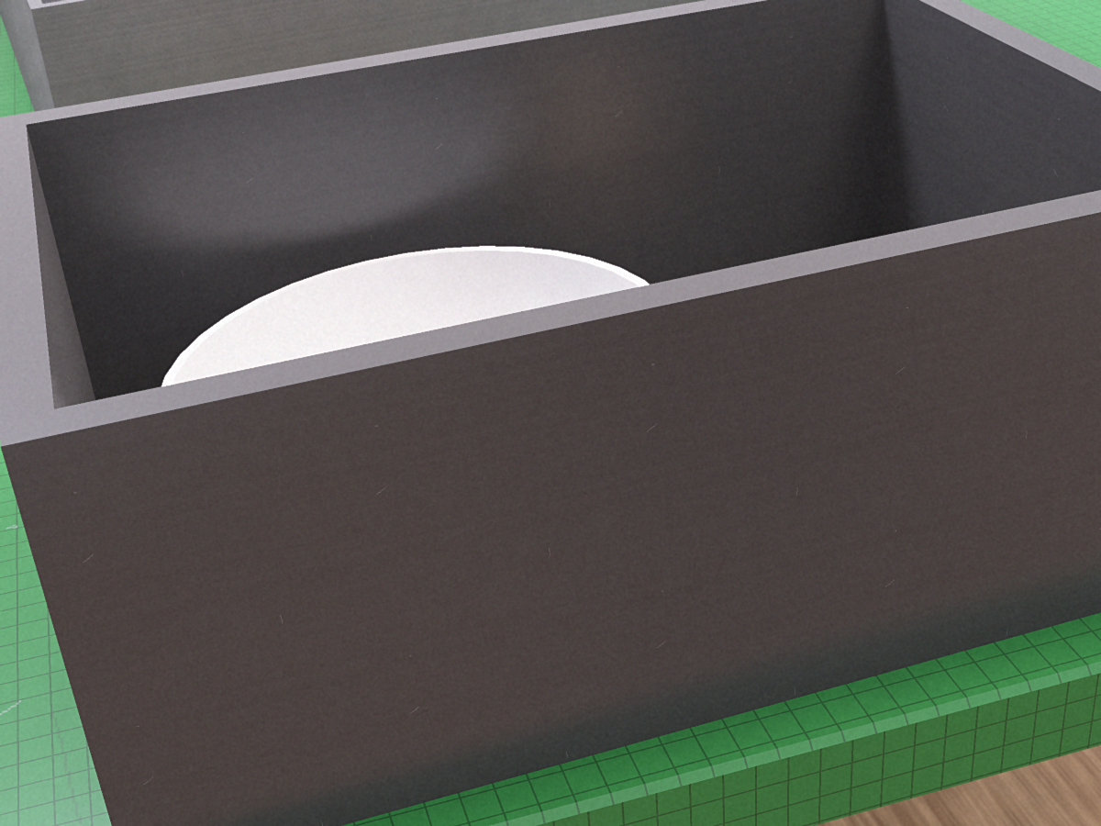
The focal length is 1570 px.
What's the depth of point (975, 4) in this frame in metres? Number only.
Answer:
0.888
What's the depth of point (626, 315) in this frame in metres? Number only.
Answer:
0.332
What's the depth of point (260, 408) in this frame in metres? Number only.
Answer:
0.316
What's the depth of point (16, 452) in this frame in metres? Number only.
Answer:
0.304
What's the depth of point (973, 625) in this frame in metres? Number only.
Answer:
0.411
What's the depth of point (1043, 425) in this frame in metres? Number only.
Answer:
0.385
What's the range from the camera to point (205, 627) in metres? Number only.
Answer:
0.337
Work out how far point (205, 627) is from point (626, 315). I need it in metres. Number only.
Answer:
0.112
